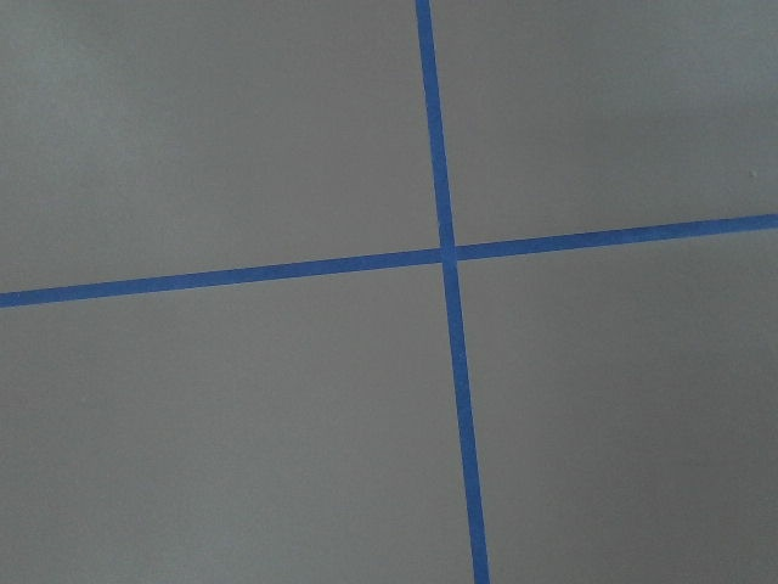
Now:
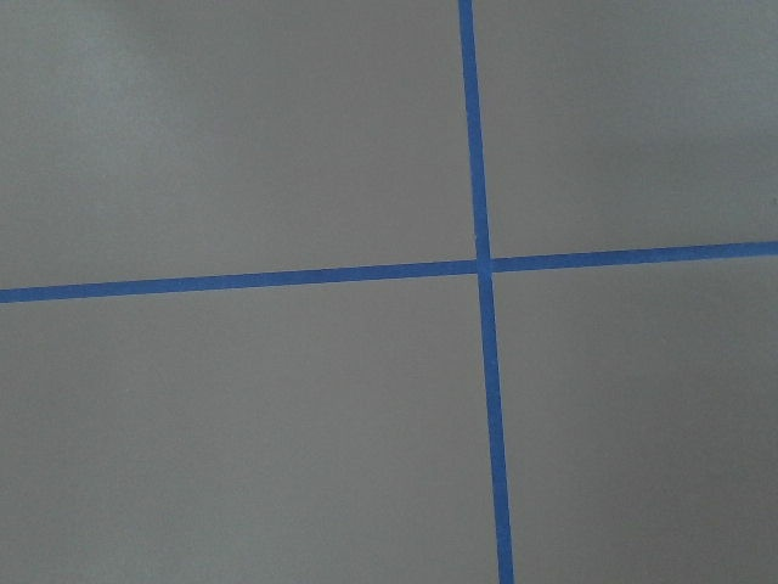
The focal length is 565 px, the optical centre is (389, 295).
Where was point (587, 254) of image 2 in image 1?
[556, 238]
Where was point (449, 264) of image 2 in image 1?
[412, 254]
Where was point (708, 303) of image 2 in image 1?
[682, 284]
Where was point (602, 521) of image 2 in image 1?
[579, 514]
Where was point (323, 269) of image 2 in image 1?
[281, 264]
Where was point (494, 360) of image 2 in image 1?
[462, 353]
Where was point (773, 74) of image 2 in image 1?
[746, 41]
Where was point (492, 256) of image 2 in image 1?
[457, 243]
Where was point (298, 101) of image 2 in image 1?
[248, 88]
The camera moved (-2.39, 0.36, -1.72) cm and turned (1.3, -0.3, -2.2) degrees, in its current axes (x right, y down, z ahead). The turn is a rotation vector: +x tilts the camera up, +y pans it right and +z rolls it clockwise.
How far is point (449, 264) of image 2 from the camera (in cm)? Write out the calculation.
Match in image 1: (412, 254)
Lens distortion: small
With the camera's turn undone = (412, 254) rotated by (-1.3, 0.3, 2.2) degrees = (416, 268)
Parallax in x = 416 - 449 = -33 px
Pixels from centre = 416 - 389 = 27 px
Depth = (focal length * move right - pixels from centre * move ahead) / parallax = (565 * (-2.39) - 27 * (-1.72)) / (-33) = (-1350.35 - (-46.44)) / (-33) = -1303.91 / (-33) = 39.5 cm
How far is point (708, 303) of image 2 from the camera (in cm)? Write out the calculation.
Match in image 1: (682, 284)
Lens distortion: small
With the camera's turn undone = (682, 284) rotated by (-1.3, 0.3, 2.2) degrees = (686, 308)
Parallax in x = 686 - 708 = -22 px
Pixels from centre = 686 - 389 = 297 px
Depth = (focal length * move right - pixels from centre * move ahead) / parallax = (565 * (-2.39) - 297 * (-1.72)) / (-22) = (-1350.35 - (-510.84)) / (-22) = -839.51 / (-22) = 38.2 cm
